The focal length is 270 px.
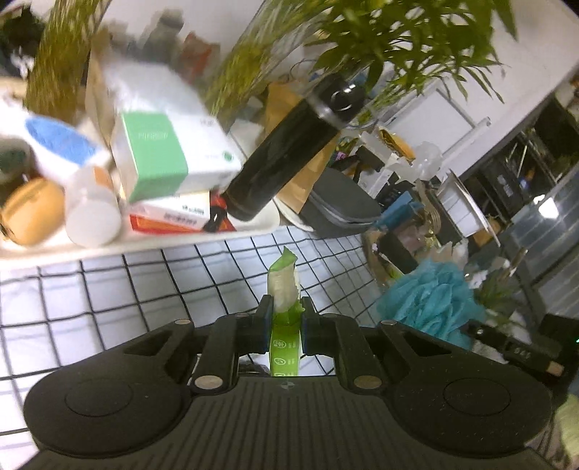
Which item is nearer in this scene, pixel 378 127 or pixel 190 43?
pixel 190 43

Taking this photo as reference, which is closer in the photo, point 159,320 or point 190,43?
point 159,320

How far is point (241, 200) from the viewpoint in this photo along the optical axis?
36.9 centimetres

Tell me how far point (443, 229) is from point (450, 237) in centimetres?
3.8

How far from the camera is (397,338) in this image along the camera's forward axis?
0.082 metres

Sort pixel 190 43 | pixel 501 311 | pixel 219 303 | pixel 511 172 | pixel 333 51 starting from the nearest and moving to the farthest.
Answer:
pixel 219 303 < pixel 333 51 < pixel 190 43 < pixel 511 172 < pixel 501 311

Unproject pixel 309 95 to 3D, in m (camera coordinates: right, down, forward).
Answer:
(0.026, -0.170, 0.283)

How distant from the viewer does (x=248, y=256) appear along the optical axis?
0.356 meters

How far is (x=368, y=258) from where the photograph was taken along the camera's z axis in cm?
58.2

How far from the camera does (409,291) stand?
255 millimetres

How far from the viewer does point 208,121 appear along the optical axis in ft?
0.976

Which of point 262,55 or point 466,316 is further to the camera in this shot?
point 262,55

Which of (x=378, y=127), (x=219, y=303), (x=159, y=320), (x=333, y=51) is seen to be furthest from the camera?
(x=378, y=127)

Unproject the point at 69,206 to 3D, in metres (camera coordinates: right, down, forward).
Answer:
(-0.178, -0.027, 0.164)

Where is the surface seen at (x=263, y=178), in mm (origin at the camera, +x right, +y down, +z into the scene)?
(-31, -81, 346)

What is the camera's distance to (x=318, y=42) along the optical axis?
47.9 centimetres

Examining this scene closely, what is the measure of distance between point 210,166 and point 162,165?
2.25 inches

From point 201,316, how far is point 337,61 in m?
0.515

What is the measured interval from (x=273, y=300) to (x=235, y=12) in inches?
35.76

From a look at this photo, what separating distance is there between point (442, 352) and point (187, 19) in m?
0.868

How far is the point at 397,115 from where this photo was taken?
120.8cm

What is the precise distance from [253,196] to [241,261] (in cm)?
9.2

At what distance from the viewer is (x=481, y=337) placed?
199mm
